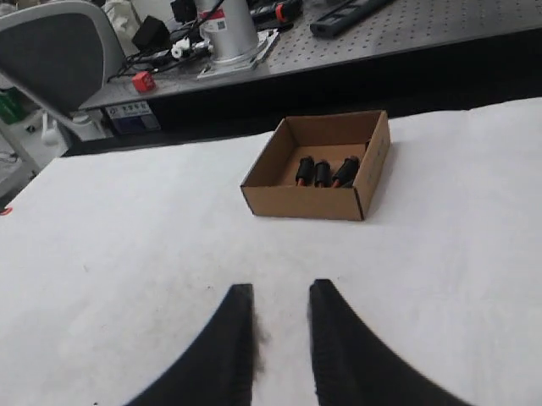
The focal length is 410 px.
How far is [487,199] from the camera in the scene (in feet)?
1.503

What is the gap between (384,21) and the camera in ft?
2.635

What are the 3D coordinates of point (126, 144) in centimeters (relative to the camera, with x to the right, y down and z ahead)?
(-31.7, -8.9, 90.9)

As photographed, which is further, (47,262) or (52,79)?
(52,79)

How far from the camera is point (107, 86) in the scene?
3.489 ft

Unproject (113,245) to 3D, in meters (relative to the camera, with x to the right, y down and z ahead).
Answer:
(-0.230, 0.088, 0.605)

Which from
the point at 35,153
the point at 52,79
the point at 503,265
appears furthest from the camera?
the point at 35,153

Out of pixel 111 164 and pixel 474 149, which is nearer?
pixel 474 149

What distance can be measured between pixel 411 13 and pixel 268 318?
2.126 ft

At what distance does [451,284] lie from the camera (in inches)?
15.32

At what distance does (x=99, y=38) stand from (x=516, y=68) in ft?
3.868

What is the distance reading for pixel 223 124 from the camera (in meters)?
0.832

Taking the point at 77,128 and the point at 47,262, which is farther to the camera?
the point at 77,128

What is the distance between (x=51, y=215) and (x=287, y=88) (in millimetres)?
479

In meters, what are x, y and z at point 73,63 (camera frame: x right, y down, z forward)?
(-0.666, -0.409, 1.405)

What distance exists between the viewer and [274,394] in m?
0.360

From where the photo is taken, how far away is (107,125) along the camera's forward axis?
1.007m

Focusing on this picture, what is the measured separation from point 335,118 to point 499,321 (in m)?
0.346

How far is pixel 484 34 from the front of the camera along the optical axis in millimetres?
629

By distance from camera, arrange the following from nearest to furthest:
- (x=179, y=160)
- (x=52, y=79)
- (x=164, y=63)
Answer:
(x=179, y=160) → (x=164, y=63) → (x=52, y=79)

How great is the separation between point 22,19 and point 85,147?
60.1cm

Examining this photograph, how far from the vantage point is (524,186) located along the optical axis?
1.494ft

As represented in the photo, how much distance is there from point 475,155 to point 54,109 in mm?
1501
